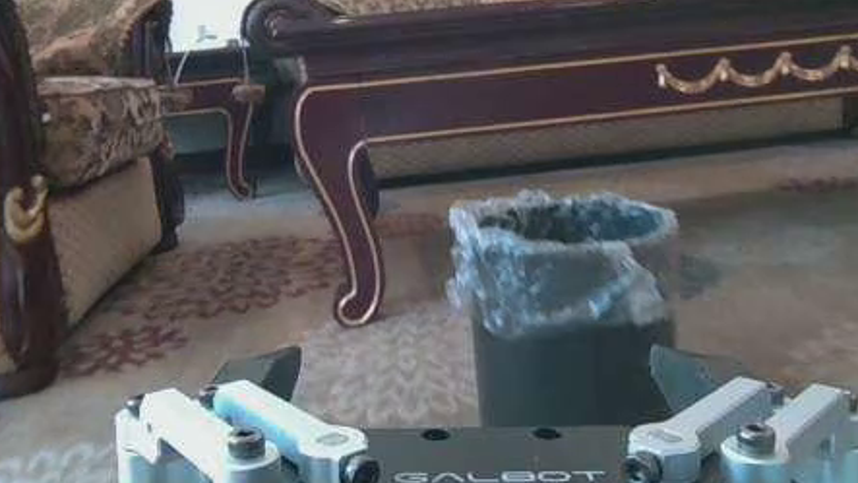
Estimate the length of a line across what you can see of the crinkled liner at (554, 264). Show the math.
Physical size ≈ 21.1 cm
Opposite edges: (456, 264), (674, 264)
Apparent size = 674 - 456 = 218 px
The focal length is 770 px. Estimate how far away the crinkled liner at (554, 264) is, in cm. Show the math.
Depth = focal length * physical size / apparent size = 770 * 21.1 / 218 = 74.5 cm
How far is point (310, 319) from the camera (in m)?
1.368
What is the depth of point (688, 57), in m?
1.282
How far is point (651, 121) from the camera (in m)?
2.483
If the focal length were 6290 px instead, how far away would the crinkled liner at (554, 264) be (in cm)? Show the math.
Depth = focal length * physical size / apparent size = 6290 * 21.1 / 218 = 608.8 cm
